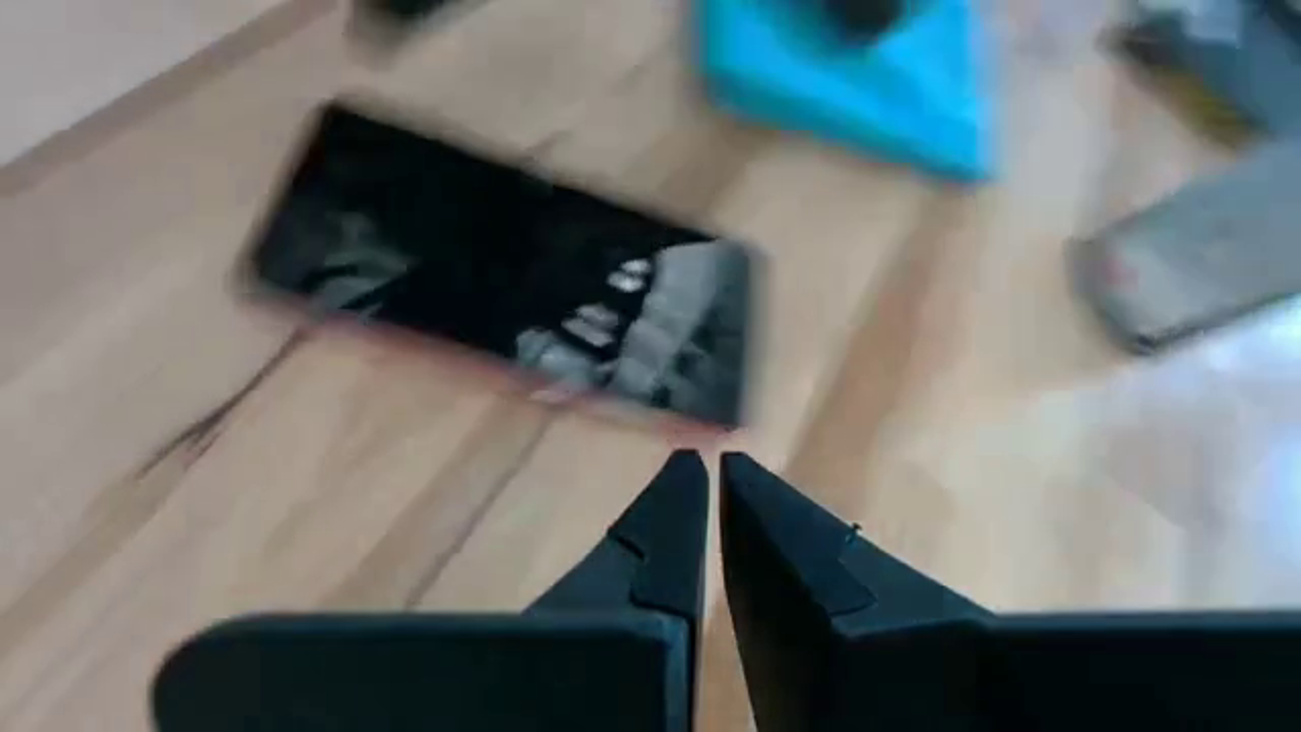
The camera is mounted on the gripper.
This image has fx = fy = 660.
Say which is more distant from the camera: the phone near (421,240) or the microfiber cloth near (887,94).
the microfiber cloth
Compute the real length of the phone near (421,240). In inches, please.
about 5.5 inches
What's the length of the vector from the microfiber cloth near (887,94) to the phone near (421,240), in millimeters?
about 196 millimeters
